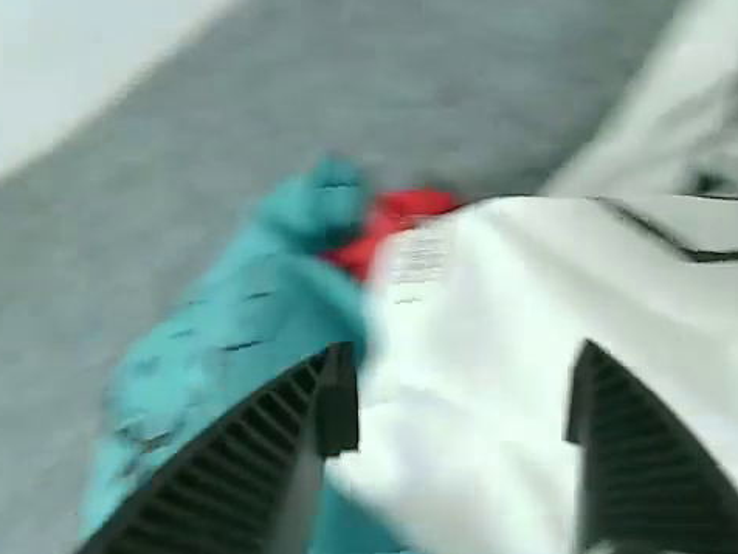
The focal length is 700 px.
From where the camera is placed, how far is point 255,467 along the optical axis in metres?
0.10

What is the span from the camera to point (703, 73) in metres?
0.24

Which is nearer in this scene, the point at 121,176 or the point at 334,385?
the point at 334,385

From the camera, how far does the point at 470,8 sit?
11.74 inches

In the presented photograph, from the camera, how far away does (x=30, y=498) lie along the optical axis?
1.330ft

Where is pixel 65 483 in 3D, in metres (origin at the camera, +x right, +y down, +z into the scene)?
(-0.162, 0.110, 0.390)

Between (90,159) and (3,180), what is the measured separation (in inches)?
3.38

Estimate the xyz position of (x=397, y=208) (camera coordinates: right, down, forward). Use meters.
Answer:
(0.011, -0.027, 0.275)

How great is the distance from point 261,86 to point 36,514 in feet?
0.87

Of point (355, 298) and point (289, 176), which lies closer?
point (355, 298)

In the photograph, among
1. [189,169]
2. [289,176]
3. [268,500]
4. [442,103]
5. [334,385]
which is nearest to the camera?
[268,500]

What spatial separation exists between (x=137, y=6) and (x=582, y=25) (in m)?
0.25

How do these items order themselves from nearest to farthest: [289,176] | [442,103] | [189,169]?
[442,103]
[289,176]
[189,169]

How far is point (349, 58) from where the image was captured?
33.0 cm

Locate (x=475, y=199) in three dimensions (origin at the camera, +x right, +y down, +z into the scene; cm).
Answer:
(4.3, -3.2, 28.2)

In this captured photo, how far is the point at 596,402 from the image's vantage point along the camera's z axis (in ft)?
0.36

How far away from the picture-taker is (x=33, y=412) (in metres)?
0.41

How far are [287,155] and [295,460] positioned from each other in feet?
0.84

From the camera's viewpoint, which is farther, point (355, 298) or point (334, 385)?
point (355, 298)

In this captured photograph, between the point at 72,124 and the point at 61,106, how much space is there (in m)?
0.01

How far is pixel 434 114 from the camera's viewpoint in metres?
0.30

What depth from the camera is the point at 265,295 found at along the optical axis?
0.25 meters

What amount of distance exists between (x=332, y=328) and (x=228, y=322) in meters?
0.04
